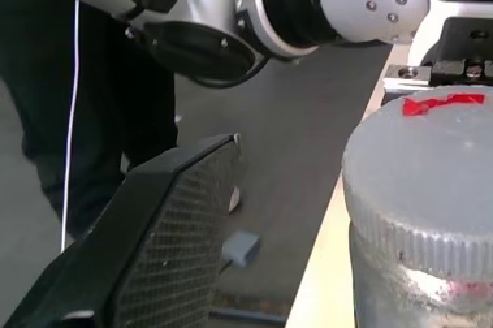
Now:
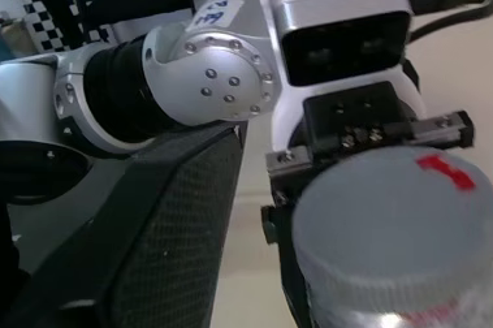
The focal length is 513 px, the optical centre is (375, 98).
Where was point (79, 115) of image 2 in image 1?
[254, 10]
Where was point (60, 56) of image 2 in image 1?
out of view
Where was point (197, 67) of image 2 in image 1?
out of view
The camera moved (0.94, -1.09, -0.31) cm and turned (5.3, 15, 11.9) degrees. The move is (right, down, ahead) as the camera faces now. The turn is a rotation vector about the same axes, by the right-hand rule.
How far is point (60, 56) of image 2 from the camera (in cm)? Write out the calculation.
Same point in image 1: out of view, so can't triangulate
Depth by eye ~ 29.3 cm
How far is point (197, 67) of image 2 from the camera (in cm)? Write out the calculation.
Same point in image 1: out of view, so can't triangulate
Depth by eye ~ 25.5 cm
